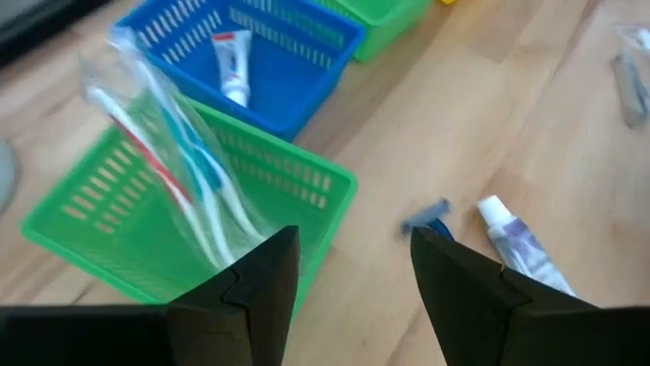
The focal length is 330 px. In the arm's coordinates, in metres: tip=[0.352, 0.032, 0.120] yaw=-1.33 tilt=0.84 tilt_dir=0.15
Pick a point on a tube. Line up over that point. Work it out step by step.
Tube: pixel (520, 249)
Going straight down, the gripper lands at: (326, 301)
Offset right in the picture ≈ 0.132 m
Offset up in the picture ≈ 0.031 m
Picture right, in the arm's axes = (cos(yaw), sin(yaw)) = (cos(-1.33), sin(-1.33)) = (0.238, -0.971)
Picture up, in the arm's axes = (-sin(yaw), cos(yaw)) = (0.971, 0.238)
Move = offset right × picture right + offset up × picture up = 0.132 × (0.238, -0.971) + 0.031 × (0.971, 0.238) = (0.062, -0.121) m
Target = tip + move = (0.352, 0.032) + (0.062, -0.121) = (0.414, -0.089) m
Length of the move = √(0.062² + (-0.121)²) = 0.136 m
Lined up already (within 0.02 m)? 0.136 ≥ 0.02, so no
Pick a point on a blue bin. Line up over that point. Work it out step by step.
Blue bin: pixel (306, 41)
Going straight down, the gripper lands at: (326, 301)
Offset right in the picture ≈ -0.021 m
Offset up in the picture ≈ 0.205 m
Picture right, in the arm's axes = (cos(yaw), sin(yaw)) = (cos(-1.33), sin(-1.33)) = (0.238, -0.971)
Picture up, in the arm's axes = (-sin(yaw), cos(yaw)) = (0.971, 0.238)
Move = offset right × picture right + offset up × picture up = -0.021 × (0.238, -0.971) + 0.205 × (0.971, 0.238) = (0.194, 0.069) m
Target = tip + move = (0.352, 0.032) + (0.194, 0.069) = (0.546, 0.101) m
Length of the move = √(0.194² + 0.069²) = 0.206 m
Lined up already (within 0.02 m)? 0.206 ≥ 0.02, so no
